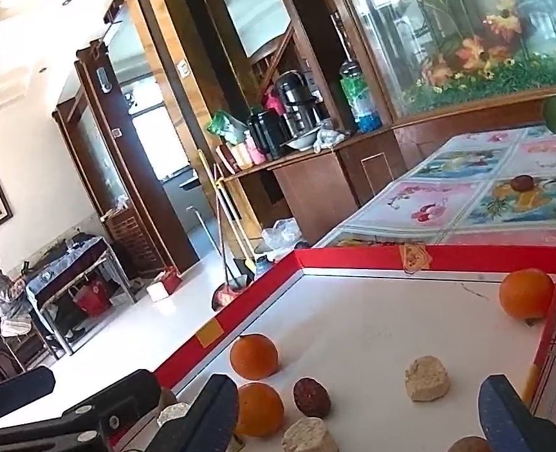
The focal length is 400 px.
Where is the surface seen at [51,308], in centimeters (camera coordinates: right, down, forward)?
(-225.2, 70.5, 335.9)

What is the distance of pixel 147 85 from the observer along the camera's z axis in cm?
499.0

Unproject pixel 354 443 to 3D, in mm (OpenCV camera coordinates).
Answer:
(36, 112, 180)

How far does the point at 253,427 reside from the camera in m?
0.202

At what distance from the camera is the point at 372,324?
0.273 metres

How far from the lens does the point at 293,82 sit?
6.214 feet

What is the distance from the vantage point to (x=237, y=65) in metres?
2.246

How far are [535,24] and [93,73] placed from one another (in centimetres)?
363.3

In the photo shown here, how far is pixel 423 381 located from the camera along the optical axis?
7.19 inches

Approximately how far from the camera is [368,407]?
0.656ft

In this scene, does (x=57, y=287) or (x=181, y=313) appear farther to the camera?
(x=57, y=287)

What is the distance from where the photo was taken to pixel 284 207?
2.360m

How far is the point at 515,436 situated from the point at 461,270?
0.222 m

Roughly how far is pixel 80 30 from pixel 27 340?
113.23 inches

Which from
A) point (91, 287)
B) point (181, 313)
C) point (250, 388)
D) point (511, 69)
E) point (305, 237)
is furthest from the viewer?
point (91, 287)

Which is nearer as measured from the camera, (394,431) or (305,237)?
(394,431)

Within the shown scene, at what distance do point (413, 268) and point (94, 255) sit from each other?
12.208 feet

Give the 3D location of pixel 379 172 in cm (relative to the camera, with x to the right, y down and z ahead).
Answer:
(40.9, -22.4, 157.4)

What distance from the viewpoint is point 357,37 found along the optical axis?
143.6 centimetres

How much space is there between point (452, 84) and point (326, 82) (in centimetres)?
54.0

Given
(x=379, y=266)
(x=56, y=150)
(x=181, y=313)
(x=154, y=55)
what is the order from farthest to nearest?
1. (x=56, y=150)
2. (x=181, y=313)
3. (x=154, y=55)
4. (x=379, y=266)

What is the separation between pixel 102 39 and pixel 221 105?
6.342 ft

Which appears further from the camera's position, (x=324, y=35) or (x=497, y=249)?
(x=324, y=35)
